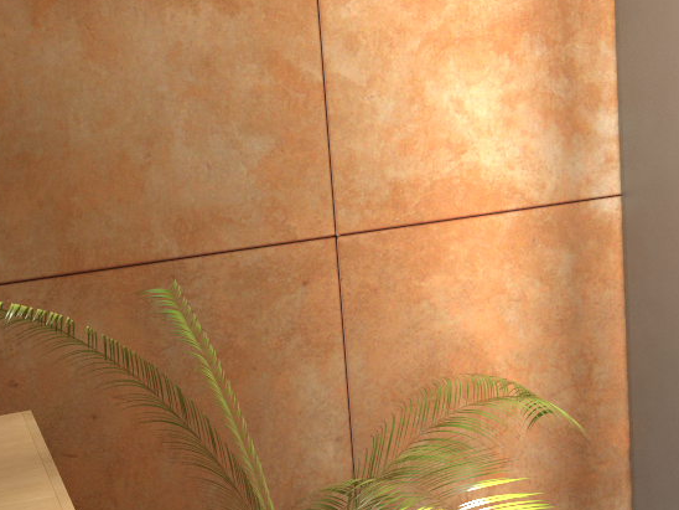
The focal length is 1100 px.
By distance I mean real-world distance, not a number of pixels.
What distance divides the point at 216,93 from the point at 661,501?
158 centimetres

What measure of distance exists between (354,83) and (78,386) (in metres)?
0.94

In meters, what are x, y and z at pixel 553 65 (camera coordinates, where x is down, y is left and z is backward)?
(-0.48, -0.53, -2.76)

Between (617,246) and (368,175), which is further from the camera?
(617,246)

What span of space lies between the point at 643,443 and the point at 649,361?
0.77 ft

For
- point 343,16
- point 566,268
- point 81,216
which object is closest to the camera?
point 81,216

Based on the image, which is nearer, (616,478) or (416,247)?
(416,247)

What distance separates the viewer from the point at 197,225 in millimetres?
2468

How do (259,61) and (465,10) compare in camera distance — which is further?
(465,10)

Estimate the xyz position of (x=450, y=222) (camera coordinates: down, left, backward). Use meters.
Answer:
(-0.08, -0.27, -2.72)

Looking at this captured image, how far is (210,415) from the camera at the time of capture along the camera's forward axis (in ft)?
8.35

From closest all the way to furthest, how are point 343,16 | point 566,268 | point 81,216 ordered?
point 81,216 < point 343,16 < point 566,268

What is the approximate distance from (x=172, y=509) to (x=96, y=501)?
0.18 m

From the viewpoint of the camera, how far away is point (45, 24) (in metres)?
2.28

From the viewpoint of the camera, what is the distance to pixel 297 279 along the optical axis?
2.58 meters

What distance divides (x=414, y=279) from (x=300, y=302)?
0.30 meters

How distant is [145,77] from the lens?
93.5 inches

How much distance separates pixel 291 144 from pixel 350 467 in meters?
0.80

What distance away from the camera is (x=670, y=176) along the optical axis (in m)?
2.70

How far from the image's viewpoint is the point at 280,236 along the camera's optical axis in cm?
255

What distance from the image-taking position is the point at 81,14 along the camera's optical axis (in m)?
2.31

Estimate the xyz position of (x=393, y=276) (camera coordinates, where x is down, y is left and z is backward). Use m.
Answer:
(0.05, -0.13, -2.68)

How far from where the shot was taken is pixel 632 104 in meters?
2.79
